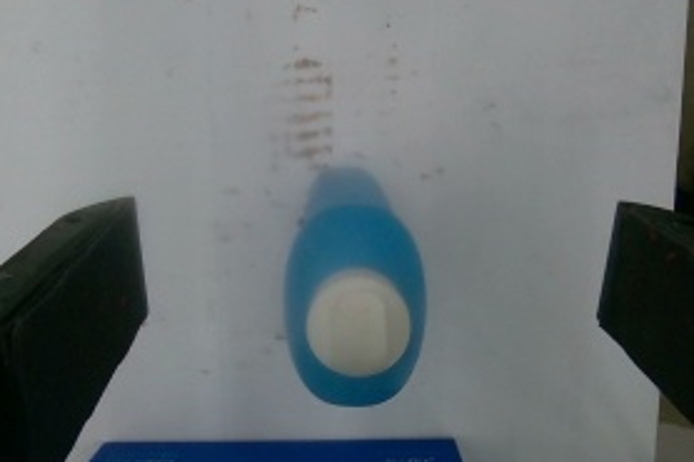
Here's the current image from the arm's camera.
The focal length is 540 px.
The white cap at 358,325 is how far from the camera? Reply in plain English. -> The depth of the white cap at 358,325 is 168 millimeters.
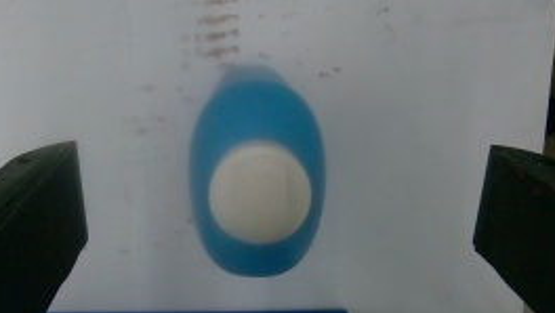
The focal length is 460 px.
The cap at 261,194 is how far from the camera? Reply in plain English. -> The depth of the cap at 261,194 is 142 millimeters.
